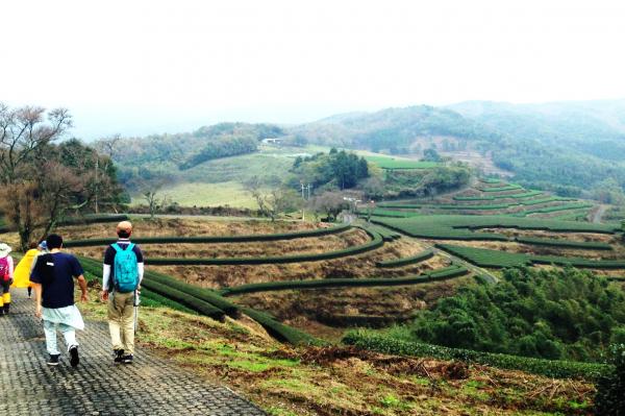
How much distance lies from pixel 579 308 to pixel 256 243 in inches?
1277

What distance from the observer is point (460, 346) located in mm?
31094

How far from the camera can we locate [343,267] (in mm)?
56188

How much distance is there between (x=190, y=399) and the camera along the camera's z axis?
9.55 m

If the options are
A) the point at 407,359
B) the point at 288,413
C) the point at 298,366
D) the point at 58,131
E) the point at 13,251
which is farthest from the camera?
the point at 58,131

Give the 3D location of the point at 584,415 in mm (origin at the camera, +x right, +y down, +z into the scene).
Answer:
(6313, 4804, 12383)

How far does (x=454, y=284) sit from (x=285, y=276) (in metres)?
18.0

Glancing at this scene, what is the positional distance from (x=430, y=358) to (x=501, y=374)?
2.97 m

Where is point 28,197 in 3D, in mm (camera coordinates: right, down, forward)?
(-22063, -810, 41531)

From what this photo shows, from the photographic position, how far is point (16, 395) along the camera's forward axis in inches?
384

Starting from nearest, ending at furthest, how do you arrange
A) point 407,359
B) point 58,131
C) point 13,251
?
1. point 407,359
2. point 13,251
3. point 58,131

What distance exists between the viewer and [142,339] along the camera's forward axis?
15.6m

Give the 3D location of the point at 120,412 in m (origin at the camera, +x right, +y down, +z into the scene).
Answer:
(-3.20, 3.40, 8.89)

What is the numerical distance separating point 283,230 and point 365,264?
10737 mm

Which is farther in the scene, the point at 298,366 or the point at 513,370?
the point at 513,370

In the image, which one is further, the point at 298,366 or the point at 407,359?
the point at 407,359

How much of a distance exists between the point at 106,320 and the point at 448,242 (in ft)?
215

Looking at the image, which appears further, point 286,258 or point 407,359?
point 286,258

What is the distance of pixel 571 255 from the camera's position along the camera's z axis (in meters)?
72.1

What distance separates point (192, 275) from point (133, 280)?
38.3 meters

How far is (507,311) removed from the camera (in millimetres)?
36312

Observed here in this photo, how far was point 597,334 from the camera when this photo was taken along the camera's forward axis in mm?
32969

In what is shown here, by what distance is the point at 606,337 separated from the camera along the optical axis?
33.3 meters
